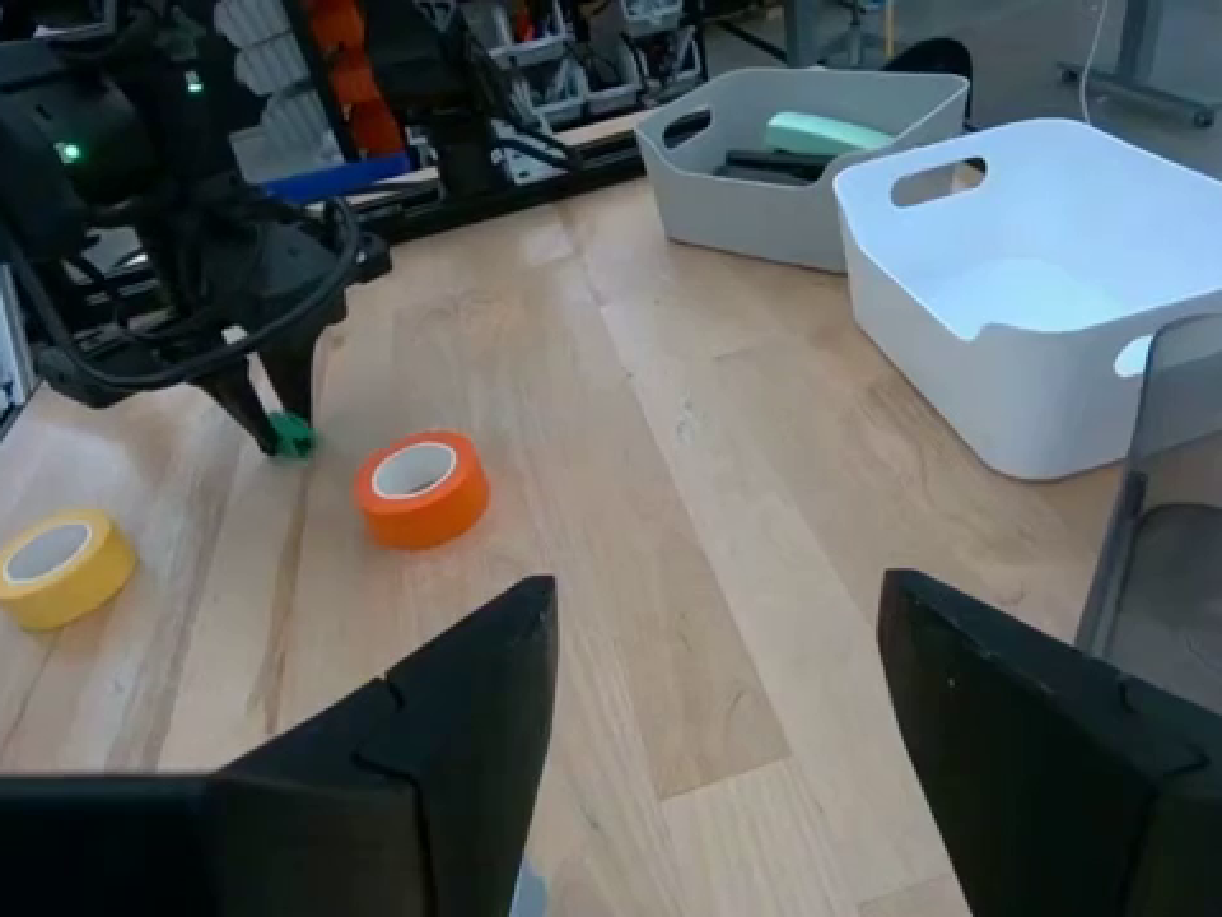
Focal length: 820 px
sensor-to-yellow roll seen at (64, 564) distance:
15.4 in
the orange tape roll seen at (421, 480) real width:
2.3 in
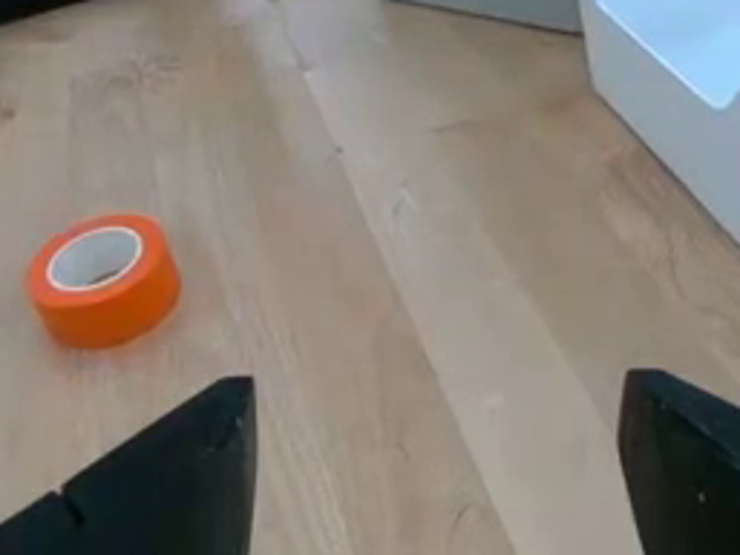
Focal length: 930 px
sensor-to-orange tape roll seen at (102, 283) distance:
15.1 in
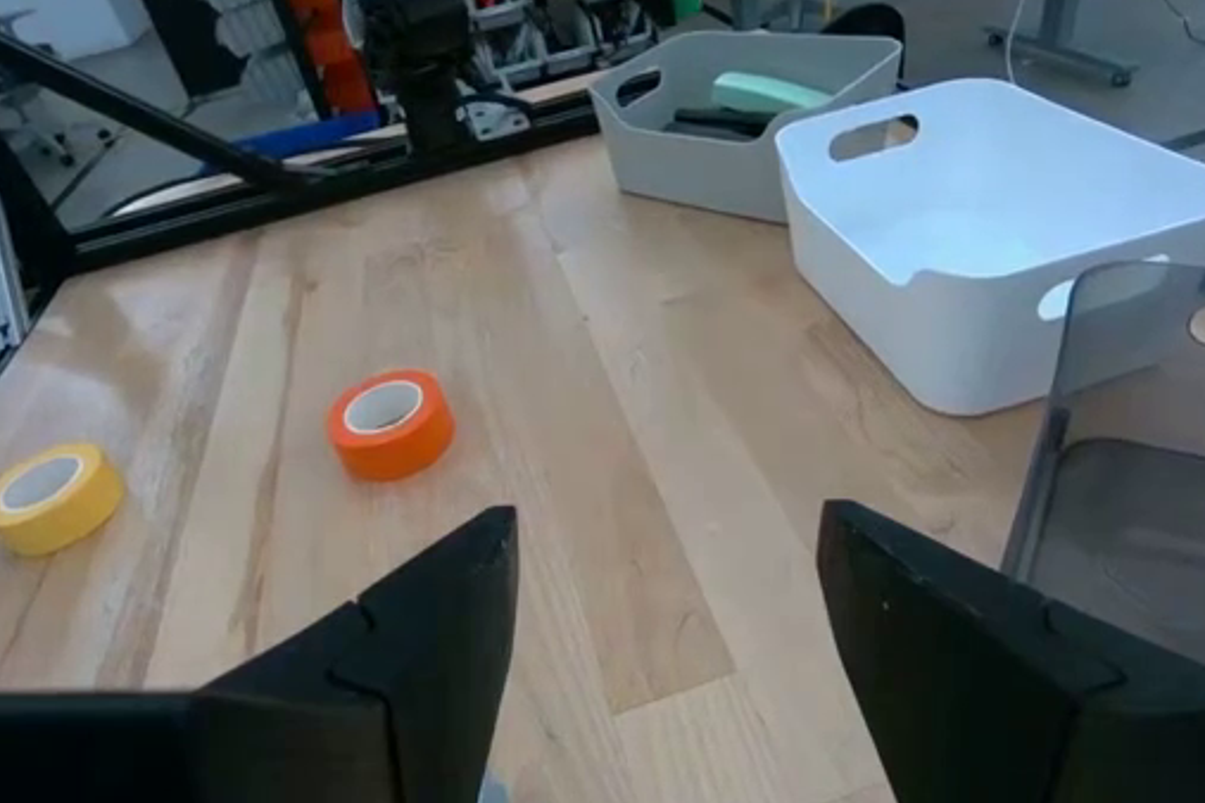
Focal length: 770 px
sensor-to-yellow roll seen at (53, 495) distance:
15.3 in
